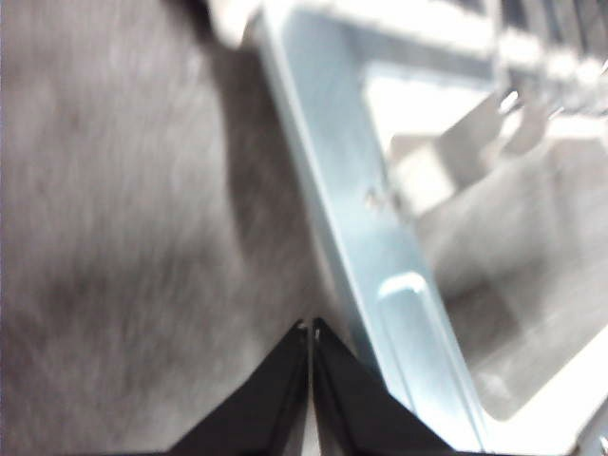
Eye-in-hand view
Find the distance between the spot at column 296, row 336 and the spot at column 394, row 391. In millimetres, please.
32 mm
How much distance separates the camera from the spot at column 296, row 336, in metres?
0.11 m
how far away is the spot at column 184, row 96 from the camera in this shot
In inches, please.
6 in
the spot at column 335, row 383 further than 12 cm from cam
no
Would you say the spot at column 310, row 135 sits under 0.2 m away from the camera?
yes
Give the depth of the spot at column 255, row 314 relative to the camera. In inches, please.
6 in
